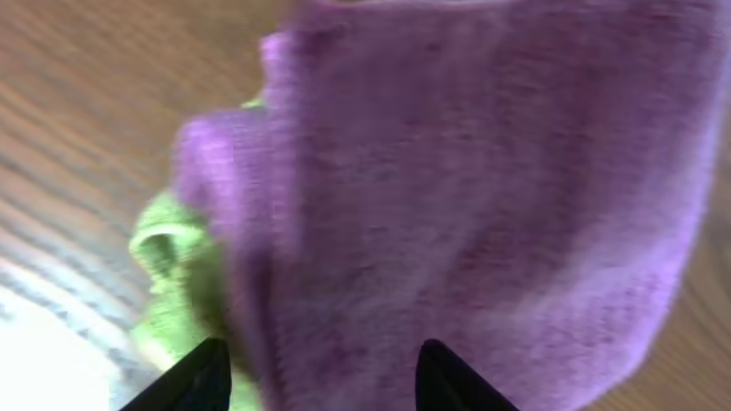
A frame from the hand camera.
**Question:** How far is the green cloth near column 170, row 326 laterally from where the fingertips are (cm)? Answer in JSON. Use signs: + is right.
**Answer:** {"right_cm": -4.0}

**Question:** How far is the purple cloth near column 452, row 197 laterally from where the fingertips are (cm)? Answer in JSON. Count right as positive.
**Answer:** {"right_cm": 3.9}

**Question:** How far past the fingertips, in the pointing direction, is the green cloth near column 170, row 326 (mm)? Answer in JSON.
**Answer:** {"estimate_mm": 18}

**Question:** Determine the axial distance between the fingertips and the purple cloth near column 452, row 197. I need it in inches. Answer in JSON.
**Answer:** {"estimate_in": 1.6}

